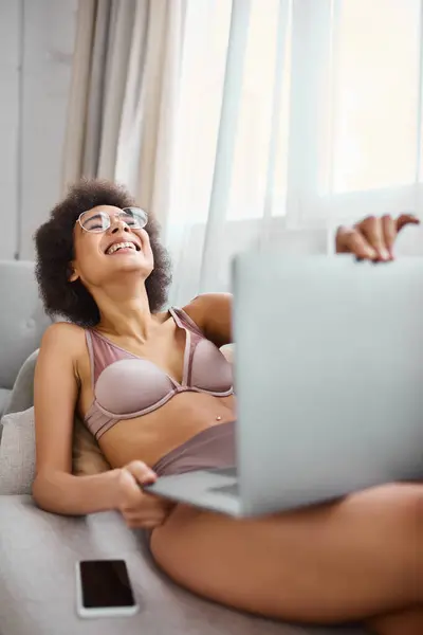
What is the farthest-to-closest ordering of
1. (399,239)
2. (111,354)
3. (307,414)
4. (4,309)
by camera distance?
1. (4,309)
2. (399,239)
3. (111,354)
4. (307,414)

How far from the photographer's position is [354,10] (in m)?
1.75

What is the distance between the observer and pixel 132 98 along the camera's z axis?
8.57ft

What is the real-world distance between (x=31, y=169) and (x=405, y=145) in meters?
2.51

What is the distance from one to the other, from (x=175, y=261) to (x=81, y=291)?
0.95 meters

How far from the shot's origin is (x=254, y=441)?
0.65m

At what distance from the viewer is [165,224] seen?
237 centimetres

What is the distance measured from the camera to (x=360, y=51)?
5.61 feet

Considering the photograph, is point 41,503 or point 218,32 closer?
point 41,503

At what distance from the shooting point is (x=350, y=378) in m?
0.68

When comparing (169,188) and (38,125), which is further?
(38,125)

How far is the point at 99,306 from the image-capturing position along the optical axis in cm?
133

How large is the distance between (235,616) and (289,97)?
1.48 meters

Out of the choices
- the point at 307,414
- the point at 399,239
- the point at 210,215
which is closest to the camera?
the point at 307,414

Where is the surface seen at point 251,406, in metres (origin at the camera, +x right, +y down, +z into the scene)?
(0.04, 0.09, 0.65)

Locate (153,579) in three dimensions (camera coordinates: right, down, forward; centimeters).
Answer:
(-8, 36, 89)

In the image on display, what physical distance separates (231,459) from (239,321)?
1.27ft

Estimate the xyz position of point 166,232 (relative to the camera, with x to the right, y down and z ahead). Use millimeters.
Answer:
(-164, -311, 2387)

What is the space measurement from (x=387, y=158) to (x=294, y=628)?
121 cm

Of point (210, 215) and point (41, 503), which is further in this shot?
point (210, 215)

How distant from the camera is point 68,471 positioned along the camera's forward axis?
43.9 inches

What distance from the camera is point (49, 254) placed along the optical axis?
141cm

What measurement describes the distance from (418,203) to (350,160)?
0.31 m
